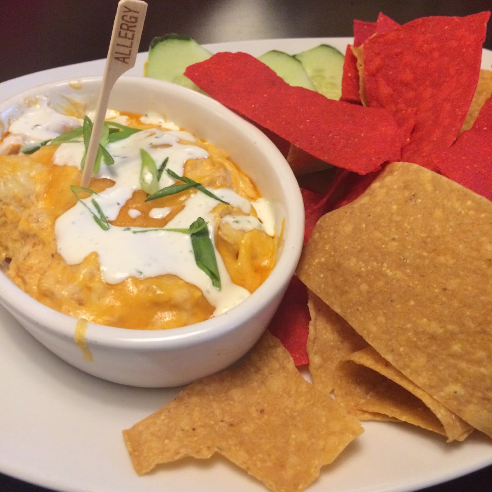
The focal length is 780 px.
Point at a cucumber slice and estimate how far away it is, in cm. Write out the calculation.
Position in the image: (174, 58)
Edge pixels: (145, 64), (210, 52)
Apparent span = sqrt((210 - 145)**2 + (64 - 52)**2) = 66 px
Actual span ~ 3.3 cm
Distance from the camera = focal length * actual span / apparent span = 780 * 3.3 / 66 = 39.0 cm
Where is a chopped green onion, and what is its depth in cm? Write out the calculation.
Position in the image: (180, 187)
Edge pixels: (147, 197), (228, 202)
Apparent span = sqrt((228 - 147)**2 + (202 - 197)**2) = 81 px
Actual span ~ 3.1 cm
Distance from the camera = focal length * actual span / apparent span = 780 * 3.1 / 81 = 29.9 cm
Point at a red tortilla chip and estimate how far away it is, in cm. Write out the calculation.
Position in the image: (300, 112)
Edge pixels: (191, 65), (399, 157)
Apparent span = sqrt((399 - 191)**2 + (157 - 65)**2) = 227 px
Actual span ~ 9.6 cm
Distance from the camera = focal length * actual span / apparent span = 780 * 9.6 / 227 = 33.0 cm
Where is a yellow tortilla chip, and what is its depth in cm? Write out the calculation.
Position in the image: (393, 395)
Edge pixels: (337, 366), (469, 434)
Apparent span = sqrt((469 - 337)**2 + (434 - 366)**2) = 148 px
Actual span ~ 5.5 cm
Distance from the camera = focal length * actual span / apparent span = 780 * 5.5 / 148 = 29.0 cm
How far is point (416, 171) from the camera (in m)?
0.297
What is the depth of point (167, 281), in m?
0.281
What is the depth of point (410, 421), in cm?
28.1
